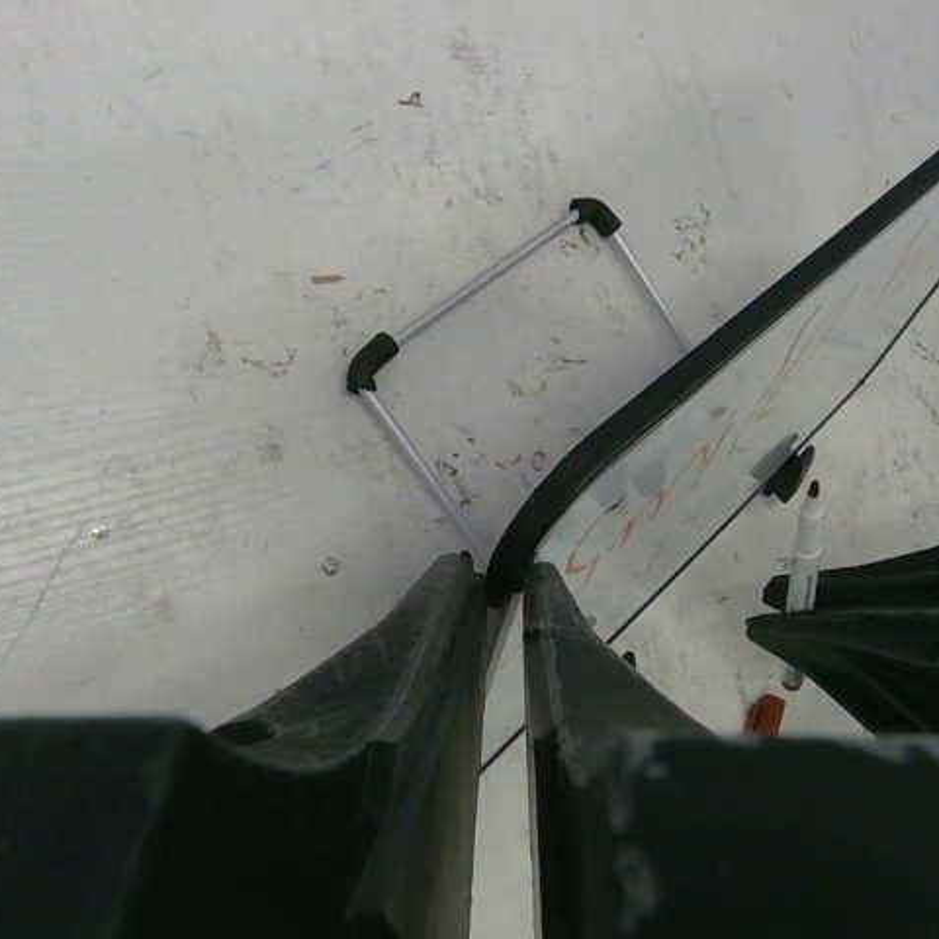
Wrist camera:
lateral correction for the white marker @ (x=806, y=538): Right.
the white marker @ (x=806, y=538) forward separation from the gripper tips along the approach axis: 0.14m.
